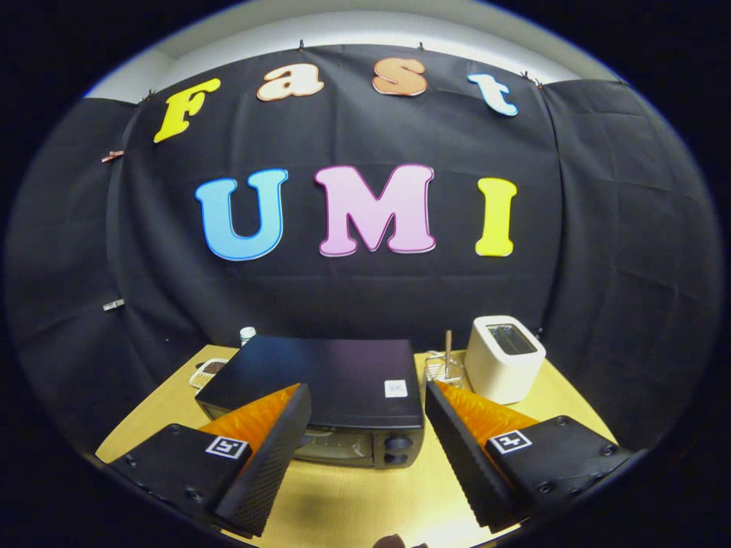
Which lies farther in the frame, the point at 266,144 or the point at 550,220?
the point at 550,220

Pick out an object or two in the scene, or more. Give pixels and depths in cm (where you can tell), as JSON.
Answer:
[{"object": "tray", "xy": [208, 373]}, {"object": "wire rack", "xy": [445, 370]}, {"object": "table", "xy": [362, 502]}, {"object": "small white bottle", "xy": [247, 335]}, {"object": "white toaster", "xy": [505, 359], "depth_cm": 41.7}]

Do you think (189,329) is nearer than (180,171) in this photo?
No

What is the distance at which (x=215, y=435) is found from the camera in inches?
2.49

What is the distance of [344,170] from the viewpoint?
2.315ft

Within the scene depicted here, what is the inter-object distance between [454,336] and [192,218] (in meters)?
1.079

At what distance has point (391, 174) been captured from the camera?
718 millimetres

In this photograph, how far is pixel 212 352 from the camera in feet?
2.422

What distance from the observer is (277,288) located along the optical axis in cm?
79.1

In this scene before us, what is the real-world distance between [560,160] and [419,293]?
3.021 feet

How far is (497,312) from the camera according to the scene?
86.4 cm

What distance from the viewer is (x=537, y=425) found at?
0.061 m

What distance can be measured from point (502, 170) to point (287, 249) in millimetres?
814

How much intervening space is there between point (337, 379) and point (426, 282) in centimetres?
55.1

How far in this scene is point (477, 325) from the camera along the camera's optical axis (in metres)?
0.542

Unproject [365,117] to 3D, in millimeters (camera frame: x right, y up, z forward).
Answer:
(-3, 584, 659)

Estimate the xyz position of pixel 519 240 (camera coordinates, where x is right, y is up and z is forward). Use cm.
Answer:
(57.3, 14.8, 79.8)
